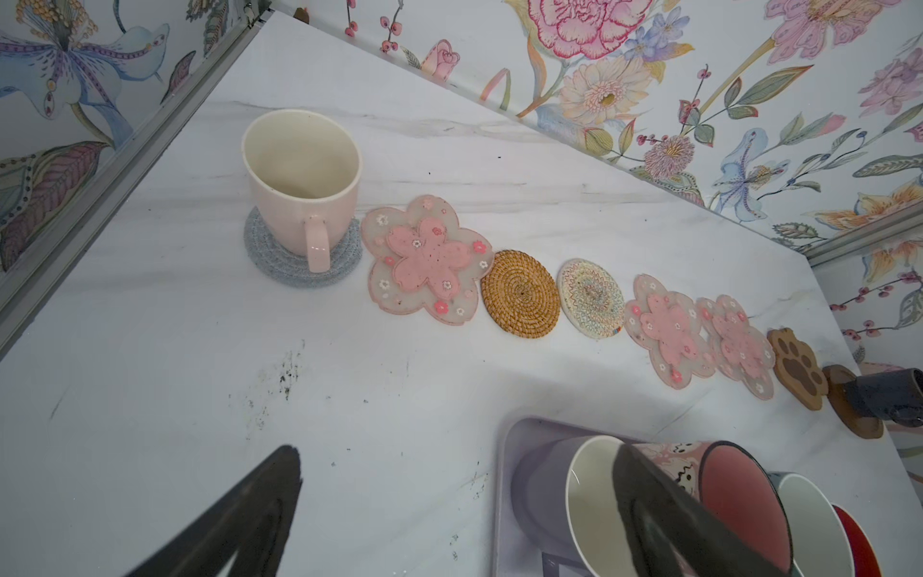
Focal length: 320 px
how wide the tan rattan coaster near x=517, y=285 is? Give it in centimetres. Around 10.1 centimeters.
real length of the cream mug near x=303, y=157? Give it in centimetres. Around 12.1 centimeters.
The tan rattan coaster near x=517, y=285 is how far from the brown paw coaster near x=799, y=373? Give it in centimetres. Around 50.6 centimeters.
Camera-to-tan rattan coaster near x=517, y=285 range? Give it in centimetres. Around 39.3 centimeters.
